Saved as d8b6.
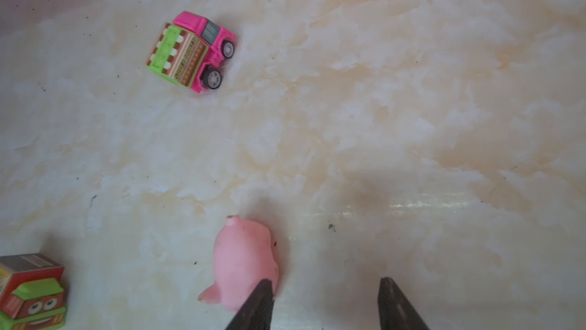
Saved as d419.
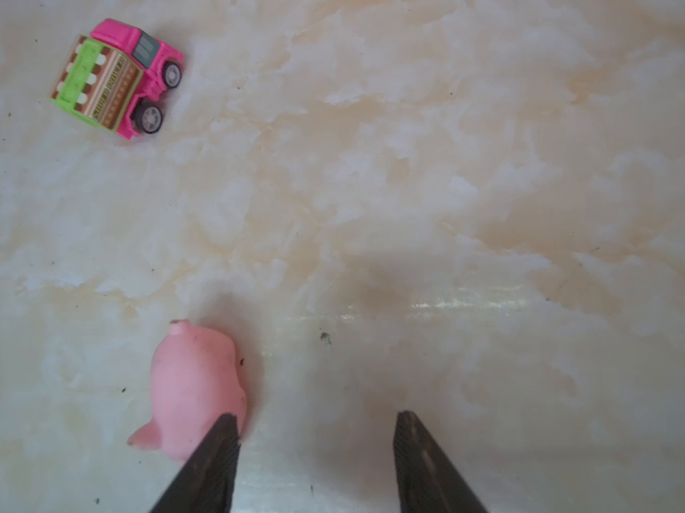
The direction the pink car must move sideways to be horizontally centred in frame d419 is right.
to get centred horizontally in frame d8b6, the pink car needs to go right.
